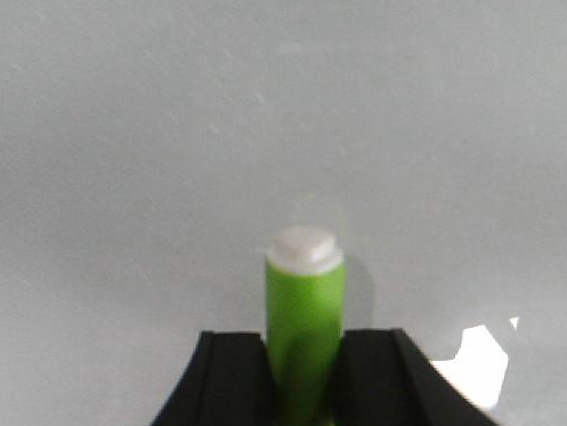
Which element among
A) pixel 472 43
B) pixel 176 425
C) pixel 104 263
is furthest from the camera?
pixel 104 263

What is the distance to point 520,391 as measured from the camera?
0.428 ft

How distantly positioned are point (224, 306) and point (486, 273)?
62 millimetres

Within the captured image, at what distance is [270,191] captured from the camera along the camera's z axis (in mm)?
128

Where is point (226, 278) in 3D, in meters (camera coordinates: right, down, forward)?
(-0.014, 0.016, 0.134)

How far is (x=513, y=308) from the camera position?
126 mm

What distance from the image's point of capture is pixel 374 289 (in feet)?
0.426

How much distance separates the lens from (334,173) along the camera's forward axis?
125mm

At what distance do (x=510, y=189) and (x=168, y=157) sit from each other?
7.6 centimetres

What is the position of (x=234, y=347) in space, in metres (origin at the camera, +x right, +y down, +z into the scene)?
(-0.009, 0.025, 0.102)

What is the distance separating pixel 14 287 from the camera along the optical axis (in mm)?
142

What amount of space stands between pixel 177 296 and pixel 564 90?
0.097 metres

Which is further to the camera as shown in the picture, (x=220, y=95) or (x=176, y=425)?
(x=220, y=95)

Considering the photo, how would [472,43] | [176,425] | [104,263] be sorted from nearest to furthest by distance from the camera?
[176,425], [472,43], [104,263]

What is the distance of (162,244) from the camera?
0.134 m

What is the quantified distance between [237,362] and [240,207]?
0.042 m

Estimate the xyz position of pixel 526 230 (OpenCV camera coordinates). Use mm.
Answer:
(53, 4, 122)

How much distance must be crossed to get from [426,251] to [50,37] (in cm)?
9.5

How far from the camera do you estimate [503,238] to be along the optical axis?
0.123 m

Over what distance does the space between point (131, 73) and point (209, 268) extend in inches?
1.87

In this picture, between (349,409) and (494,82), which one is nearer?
(349,409)

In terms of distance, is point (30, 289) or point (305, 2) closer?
point (305, 2)

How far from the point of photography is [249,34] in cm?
12.0
